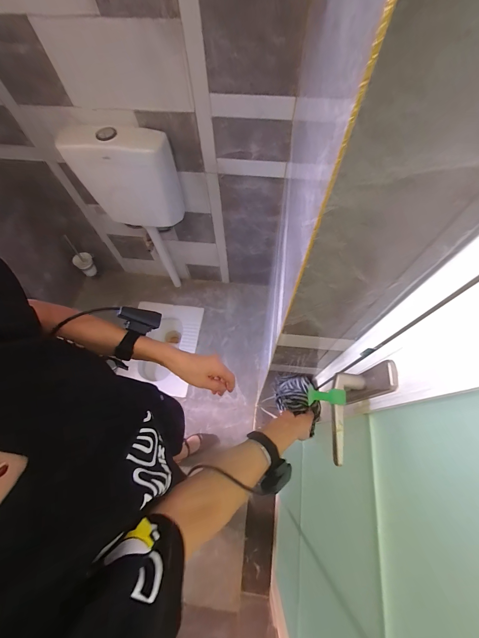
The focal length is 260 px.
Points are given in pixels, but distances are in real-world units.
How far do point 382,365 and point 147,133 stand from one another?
3.249 feet

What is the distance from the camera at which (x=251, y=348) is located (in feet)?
5.01

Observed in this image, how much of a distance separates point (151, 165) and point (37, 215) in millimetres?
887

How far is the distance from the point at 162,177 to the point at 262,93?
422mm

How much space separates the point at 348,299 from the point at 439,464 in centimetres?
47.2

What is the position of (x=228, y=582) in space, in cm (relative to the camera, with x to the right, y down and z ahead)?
(-4.7, 112.4, 110.1)

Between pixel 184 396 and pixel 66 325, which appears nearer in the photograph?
pixel 66 325

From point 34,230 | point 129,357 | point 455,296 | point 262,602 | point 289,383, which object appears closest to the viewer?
point 455,296

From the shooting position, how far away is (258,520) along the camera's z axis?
1.20 meters

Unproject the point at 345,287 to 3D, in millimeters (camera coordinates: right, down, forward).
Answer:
(118, -35, 288)

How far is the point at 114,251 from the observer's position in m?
1.57

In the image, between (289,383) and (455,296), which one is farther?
(289,383)

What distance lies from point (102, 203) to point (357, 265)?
1106 millimetres

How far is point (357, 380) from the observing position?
354mm

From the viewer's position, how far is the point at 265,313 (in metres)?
1.59

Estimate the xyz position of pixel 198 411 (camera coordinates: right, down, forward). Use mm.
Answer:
(-219, 496, 1380)

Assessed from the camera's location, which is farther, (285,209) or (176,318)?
(176,318)

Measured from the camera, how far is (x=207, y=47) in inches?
24.25

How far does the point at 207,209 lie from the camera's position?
1127 millimetres

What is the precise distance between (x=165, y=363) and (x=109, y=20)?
2.872 feet

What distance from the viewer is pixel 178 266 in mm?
1591

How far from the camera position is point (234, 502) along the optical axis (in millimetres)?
384

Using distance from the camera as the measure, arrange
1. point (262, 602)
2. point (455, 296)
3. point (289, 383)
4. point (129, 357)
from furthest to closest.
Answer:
point (262, 602)
point (289, 383)
point (129, 357)
point (455, 296)
